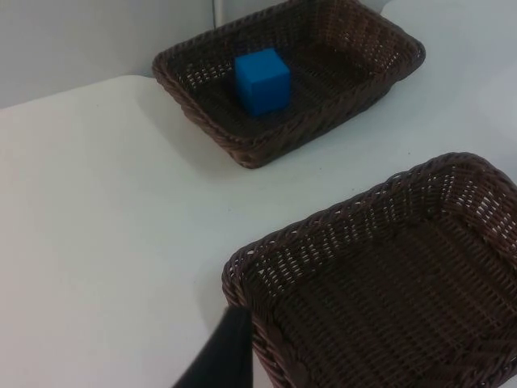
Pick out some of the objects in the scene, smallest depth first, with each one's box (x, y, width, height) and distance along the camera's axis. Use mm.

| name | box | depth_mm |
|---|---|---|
| brown wicker basket | [222, 154, 295, 234] | 473 |
| blue cube | [235, 48, 56, 68] | 560 |
| brown wicker basket | [153, 0, 272, 168] | 673 |

